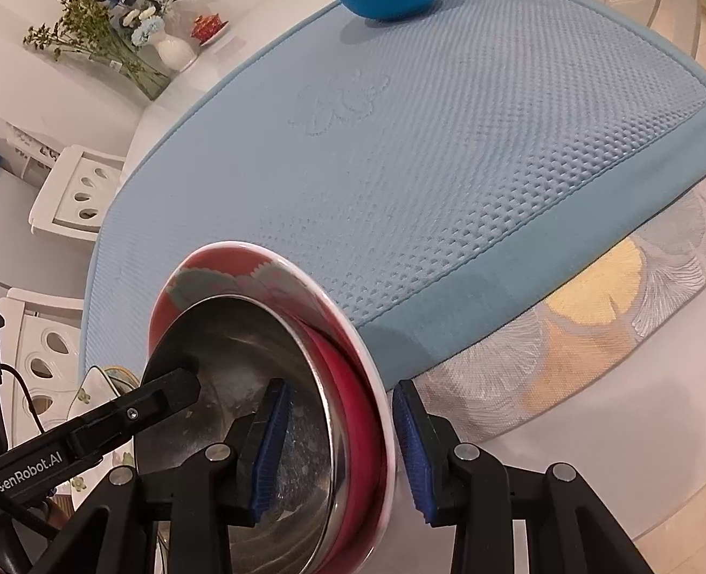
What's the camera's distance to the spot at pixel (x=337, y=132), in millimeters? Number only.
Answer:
228
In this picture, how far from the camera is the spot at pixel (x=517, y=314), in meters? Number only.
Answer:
0.130
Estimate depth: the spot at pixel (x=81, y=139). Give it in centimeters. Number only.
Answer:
64.6
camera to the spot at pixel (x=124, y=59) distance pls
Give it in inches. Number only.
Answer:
23.4
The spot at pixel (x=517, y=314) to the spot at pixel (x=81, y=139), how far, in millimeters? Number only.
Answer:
1098
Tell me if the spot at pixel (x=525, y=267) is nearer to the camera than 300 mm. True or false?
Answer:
True.
